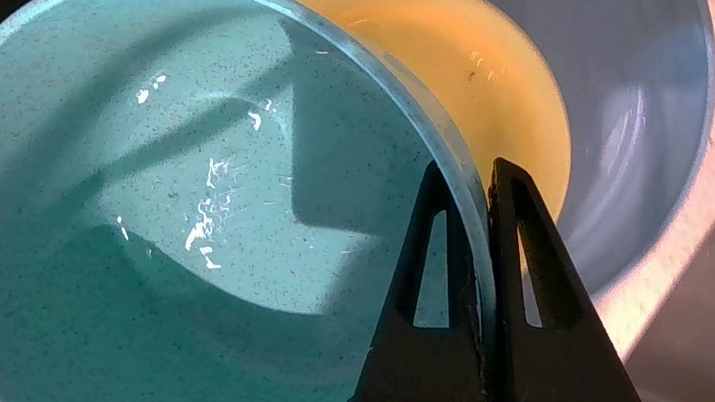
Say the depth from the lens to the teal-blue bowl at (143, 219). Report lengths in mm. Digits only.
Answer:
164
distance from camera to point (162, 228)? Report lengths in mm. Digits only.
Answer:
164
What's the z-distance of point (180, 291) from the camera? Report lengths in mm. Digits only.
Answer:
168
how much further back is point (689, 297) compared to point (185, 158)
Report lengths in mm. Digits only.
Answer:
309
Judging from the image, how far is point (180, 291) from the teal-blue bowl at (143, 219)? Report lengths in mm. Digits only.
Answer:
24
